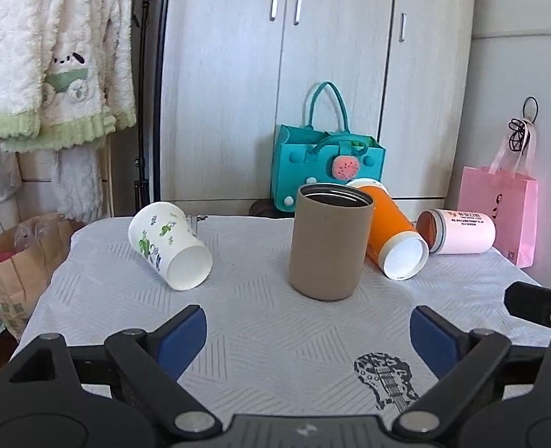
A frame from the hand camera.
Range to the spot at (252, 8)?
37.6 inches

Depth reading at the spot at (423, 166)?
50.5 inches

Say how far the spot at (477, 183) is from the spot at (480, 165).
6.3 inches

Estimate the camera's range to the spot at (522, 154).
36.8 inches

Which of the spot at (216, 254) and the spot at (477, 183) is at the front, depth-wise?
the spot at (216, 254)

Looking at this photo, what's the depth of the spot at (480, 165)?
47.0 inches

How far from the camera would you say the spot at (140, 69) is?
45.4 inches

